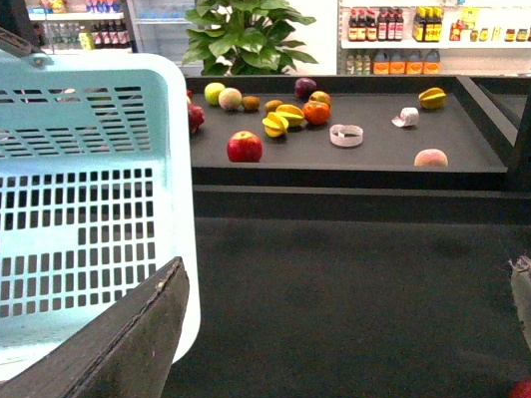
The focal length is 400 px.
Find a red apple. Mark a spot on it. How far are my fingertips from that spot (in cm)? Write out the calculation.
Where the fingertips would meet: pixel (340, 266), depth ≈ 10.0 cm
Red apple: pixel (244, 146), depth ≈ 102.2 cm
Forward = object depth − fingertip depth = 102.2 − 10.0 = 92.2 cm
Right of the fingertips ≈ -17.5 cm
Down from the fingertips ≈ -10.3 cm
Total distance = √(forward² + right² + down²) = √(92.2² + (-17.5)² + (-10.3)²) = 94.4 cm
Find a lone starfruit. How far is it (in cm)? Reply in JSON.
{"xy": [434, 98], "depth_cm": 129.7}
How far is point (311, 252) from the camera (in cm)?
75.2
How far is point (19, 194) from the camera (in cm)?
48.5
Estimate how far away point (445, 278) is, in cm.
68.8
